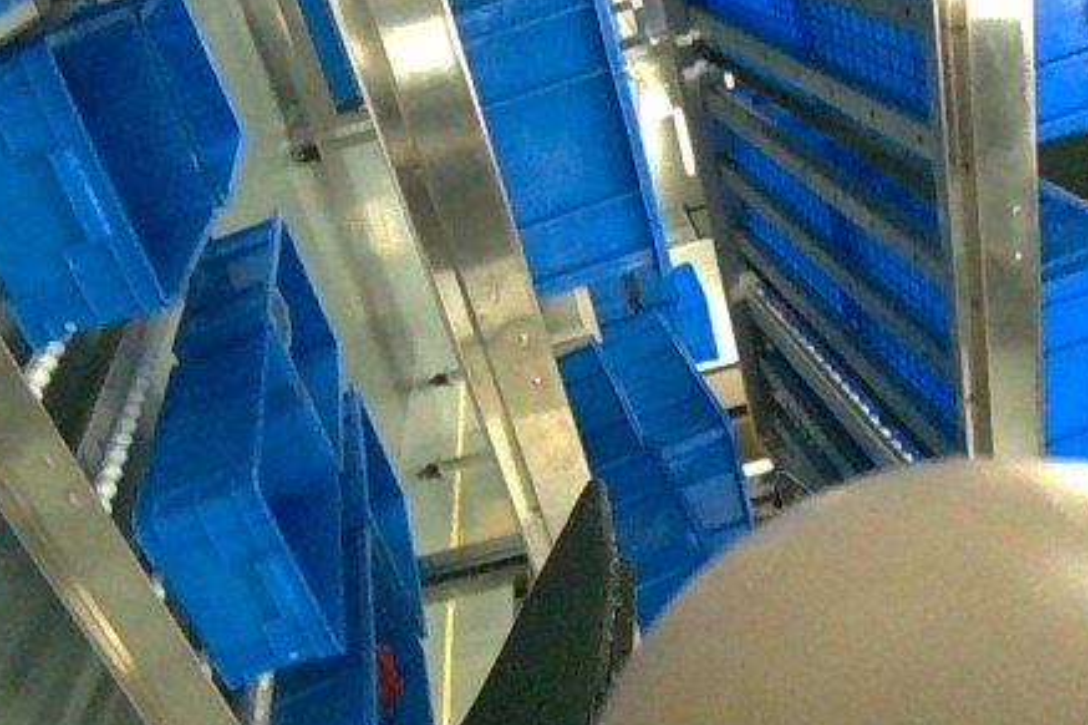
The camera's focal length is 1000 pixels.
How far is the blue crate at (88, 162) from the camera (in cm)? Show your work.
True size: about 30.0 cm
Opposite edges: (37, 42), (151, 310)
Size in pixels = sqrt((151 - 37)^2 + (310 - 42)^2) = 291 px
Depth = focal length * true size / size in pixels = 1000 * 30.0 / 291 = 103.1 cm
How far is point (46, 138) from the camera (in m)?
1.029
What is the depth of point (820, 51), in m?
1.443
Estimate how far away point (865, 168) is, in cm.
140.0
